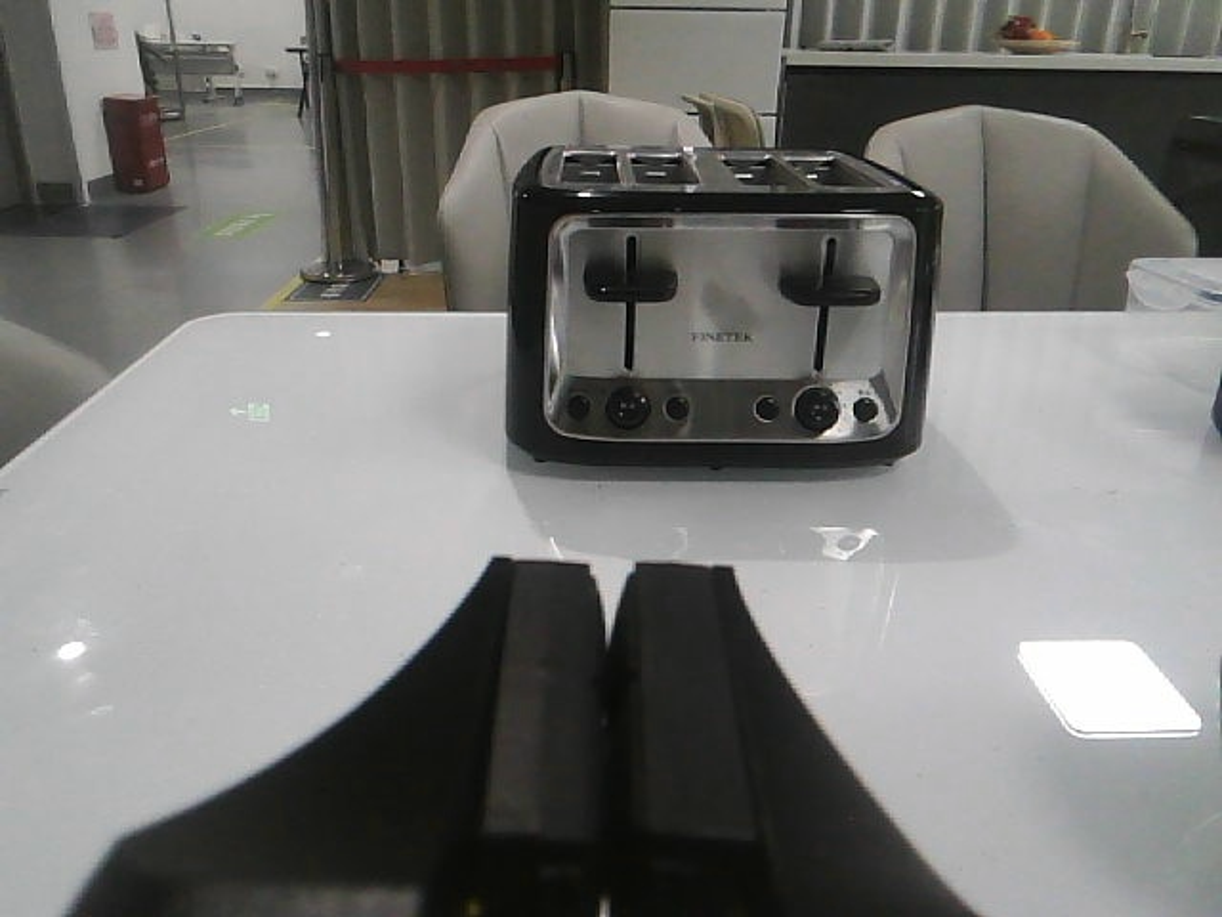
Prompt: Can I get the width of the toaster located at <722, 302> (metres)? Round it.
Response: 0.25 m

